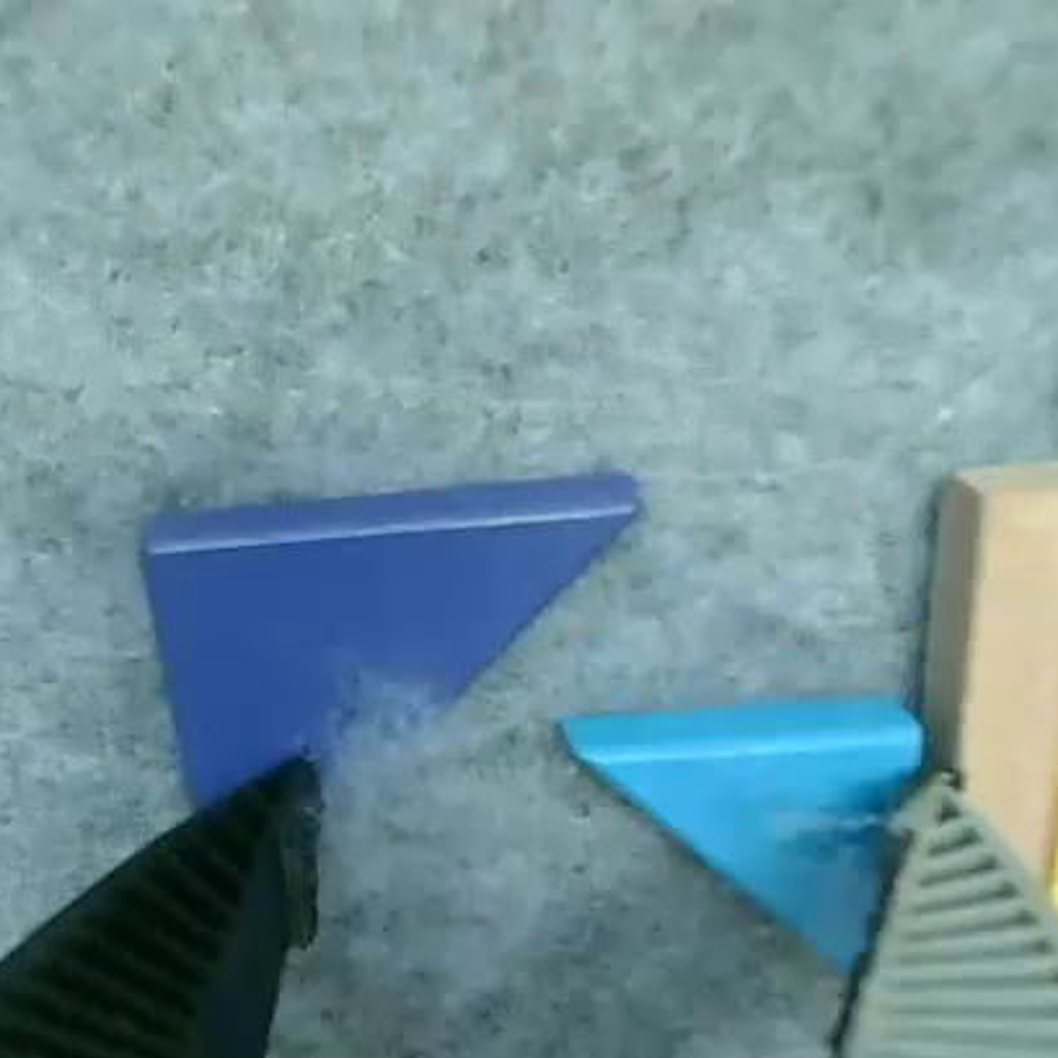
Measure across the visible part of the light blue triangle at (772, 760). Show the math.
Physical size ≈ 2.0 cm
Opposite edges: (697, 854), (822, 699)
Size in pixels = √((822 - 697)² + (854 - 699)²) = 199 px
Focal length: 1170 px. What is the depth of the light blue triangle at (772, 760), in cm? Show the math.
Distance = focal length · physical size / size in pixels = 1170 · 2.0 / 199 = 11.8 cm
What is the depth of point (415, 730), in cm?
12.6
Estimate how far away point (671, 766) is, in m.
0.117
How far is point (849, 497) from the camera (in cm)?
11.5
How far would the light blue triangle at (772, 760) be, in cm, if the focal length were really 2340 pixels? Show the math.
Distance = focal length · physical size / size in pixels = 2340 · 2.0 / 199 = 23.5 cm
